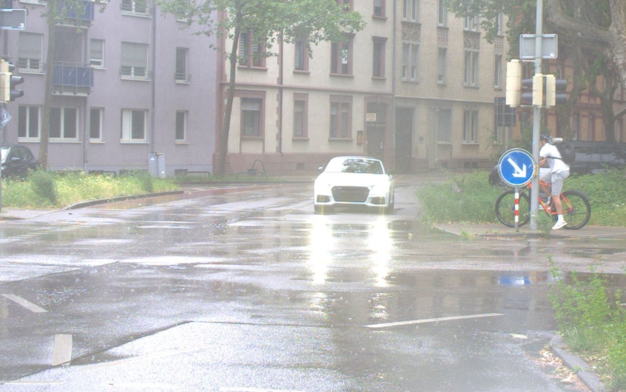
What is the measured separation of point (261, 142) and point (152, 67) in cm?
847

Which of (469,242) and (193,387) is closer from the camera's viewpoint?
(193,387)

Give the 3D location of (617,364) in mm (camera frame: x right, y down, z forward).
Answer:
(1989, 1092, 10304)

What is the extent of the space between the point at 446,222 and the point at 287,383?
22.7 m

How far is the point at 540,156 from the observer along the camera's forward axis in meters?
27.5

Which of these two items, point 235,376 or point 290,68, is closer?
point 235,376

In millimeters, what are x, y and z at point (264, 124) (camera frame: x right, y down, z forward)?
(-2336, -3428, 76450)

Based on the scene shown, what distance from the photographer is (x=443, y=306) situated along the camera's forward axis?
27669mm

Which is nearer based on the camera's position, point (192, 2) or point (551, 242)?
point (551, 242)

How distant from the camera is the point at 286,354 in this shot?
35.7 ft

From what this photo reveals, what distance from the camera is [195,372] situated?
1004 cm

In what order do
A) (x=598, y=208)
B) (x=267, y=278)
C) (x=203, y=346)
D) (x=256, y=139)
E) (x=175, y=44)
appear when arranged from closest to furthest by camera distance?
(x=203, y=346)
(x=267, y=278)
(x=598, y=208)
(x=175, y=44)
(x=256, y=139)

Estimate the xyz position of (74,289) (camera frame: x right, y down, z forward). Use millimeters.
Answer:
(-4549, 1764, 30205)

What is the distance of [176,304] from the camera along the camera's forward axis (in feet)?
44.7

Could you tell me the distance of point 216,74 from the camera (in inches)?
2837

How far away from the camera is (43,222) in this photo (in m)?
30.2

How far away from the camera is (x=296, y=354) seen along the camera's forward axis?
1086 centimetres

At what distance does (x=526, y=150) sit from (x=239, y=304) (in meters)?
14.7

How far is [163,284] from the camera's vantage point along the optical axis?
15.6m

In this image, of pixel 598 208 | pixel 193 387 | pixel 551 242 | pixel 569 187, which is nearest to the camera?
pixel 193 387

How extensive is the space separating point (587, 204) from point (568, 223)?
7.41ft

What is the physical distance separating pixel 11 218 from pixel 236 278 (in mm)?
14467

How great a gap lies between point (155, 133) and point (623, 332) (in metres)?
58.6
